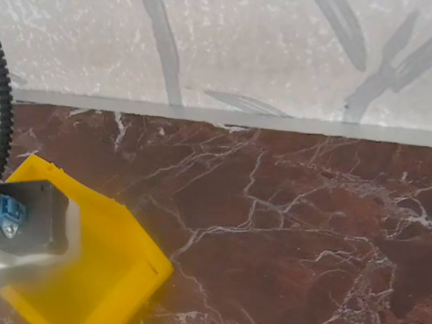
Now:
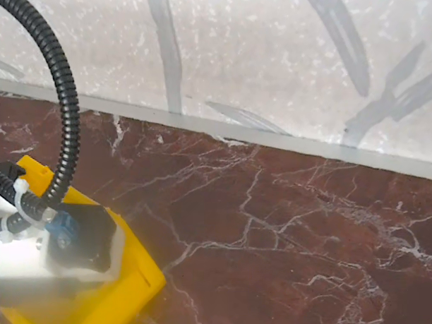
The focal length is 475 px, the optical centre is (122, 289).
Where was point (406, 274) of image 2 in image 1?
[414, 243]
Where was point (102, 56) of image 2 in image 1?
[101, 56]
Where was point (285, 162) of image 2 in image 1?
[287, 142]
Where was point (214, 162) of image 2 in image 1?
[216, 148]
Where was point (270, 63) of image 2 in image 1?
[265, 47]
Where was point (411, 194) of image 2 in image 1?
[416, 164]
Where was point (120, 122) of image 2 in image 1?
[121, 118]
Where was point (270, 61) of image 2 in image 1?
[265, 44]
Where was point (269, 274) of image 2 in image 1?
[276, 254]
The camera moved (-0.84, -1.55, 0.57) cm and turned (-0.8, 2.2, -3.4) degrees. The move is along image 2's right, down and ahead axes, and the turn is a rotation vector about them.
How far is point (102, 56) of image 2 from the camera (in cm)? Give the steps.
Match in image 1: (101, 56)
Lens distortion: small, but non-square pixels can throw off triangulation
Depth ~ 58.5 cm
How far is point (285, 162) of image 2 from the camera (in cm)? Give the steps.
Match in image 1: (287, 142)
Lens distortion: small, but non-square pixels can throw off triangulation
Depth ~ 49.0 cm
